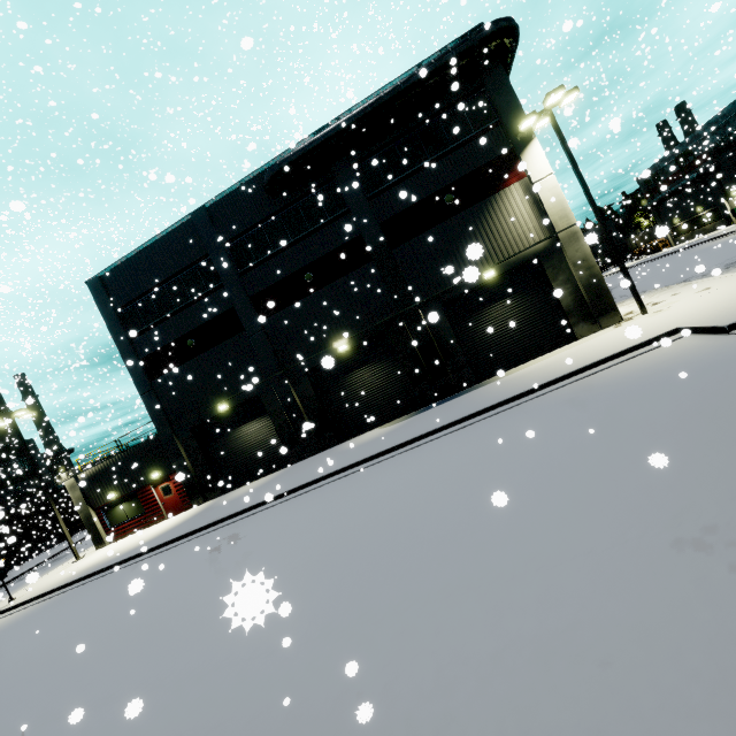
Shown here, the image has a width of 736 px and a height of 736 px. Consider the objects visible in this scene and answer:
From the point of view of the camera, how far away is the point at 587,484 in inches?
242

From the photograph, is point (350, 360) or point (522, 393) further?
point (350, 360)

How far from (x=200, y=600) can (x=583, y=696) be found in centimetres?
869

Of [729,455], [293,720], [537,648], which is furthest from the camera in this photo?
[729,455]

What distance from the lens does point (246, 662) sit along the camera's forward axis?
572 cm

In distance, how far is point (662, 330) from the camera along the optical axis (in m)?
12.0

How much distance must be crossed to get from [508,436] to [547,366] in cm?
622

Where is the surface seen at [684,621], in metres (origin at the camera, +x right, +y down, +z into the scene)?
(2.88, 2.31, 3.35)

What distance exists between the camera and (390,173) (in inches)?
722

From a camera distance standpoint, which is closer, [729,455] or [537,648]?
[537,648]

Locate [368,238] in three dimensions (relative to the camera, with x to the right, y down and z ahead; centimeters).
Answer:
(3, -651, 1852)

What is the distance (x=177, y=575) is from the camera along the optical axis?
11.6 meters

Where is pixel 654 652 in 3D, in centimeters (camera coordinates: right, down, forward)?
(251, 248, 321)

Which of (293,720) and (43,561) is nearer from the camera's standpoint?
(293,720)

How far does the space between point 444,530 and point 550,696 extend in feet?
11.6

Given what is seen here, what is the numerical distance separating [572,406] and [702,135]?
4945 cm

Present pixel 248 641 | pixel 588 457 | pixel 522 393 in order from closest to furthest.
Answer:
pixel 248 641 → pixel 588 457 → pixel 522 393

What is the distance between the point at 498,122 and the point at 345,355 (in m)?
13.3

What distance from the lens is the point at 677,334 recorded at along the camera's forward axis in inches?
459

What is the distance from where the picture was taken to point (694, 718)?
268 centimetres

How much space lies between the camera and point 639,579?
3.98 meters

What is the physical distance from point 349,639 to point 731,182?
5639 cm

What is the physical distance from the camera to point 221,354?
68.6 feet
